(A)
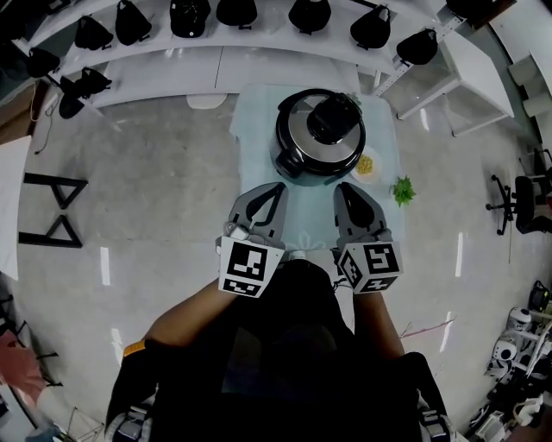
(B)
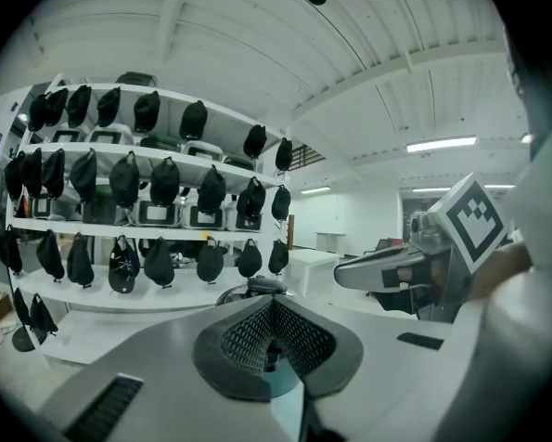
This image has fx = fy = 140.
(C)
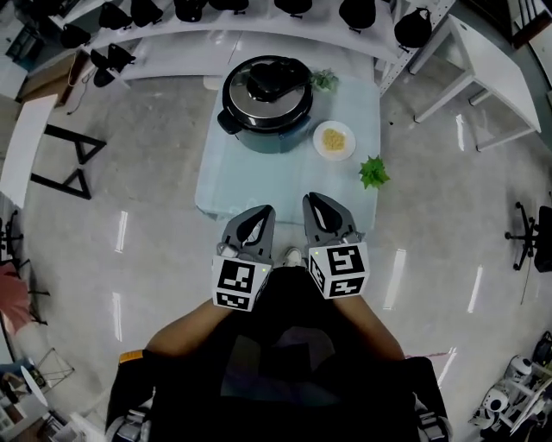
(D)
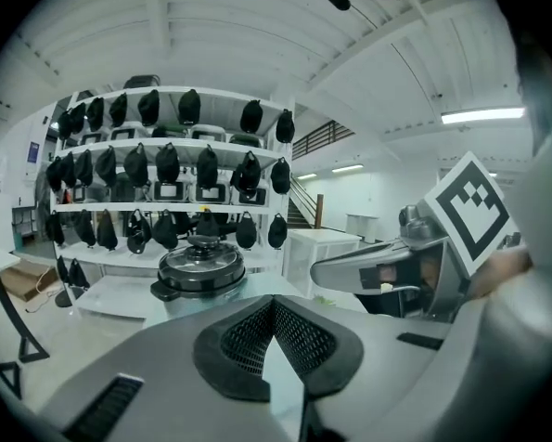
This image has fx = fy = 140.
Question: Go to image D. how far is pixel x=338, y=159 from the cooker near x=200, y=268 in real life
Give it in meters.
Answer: About 5.05 m, straight-line.

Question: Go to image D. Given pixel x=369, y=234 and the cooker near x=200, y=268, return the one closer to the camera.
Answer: The cooker near x=200, y=268.

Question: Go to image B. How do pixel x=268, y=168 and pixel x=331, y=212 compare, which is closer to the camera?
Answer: Pixel x=268, y=168 is closest.

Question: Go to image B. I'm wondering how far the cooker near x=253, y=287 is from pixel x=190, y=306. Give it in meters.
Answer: Looks like 0.62 m.

